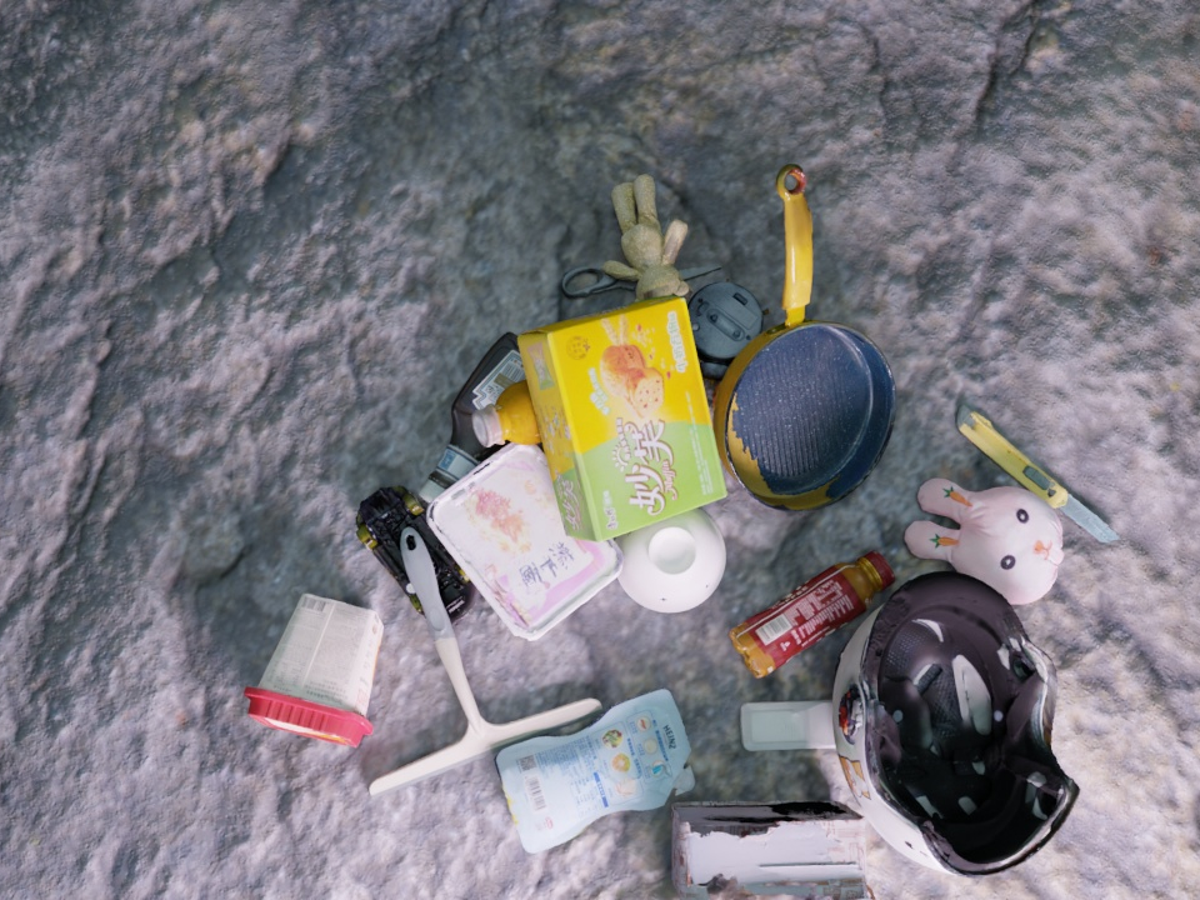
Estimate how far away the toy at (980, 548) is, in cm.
119.2
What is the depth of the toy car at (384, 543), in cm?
116.7
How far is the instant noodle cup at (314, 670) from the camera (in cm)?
111.8
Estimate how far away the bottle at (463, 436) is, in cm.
119.2
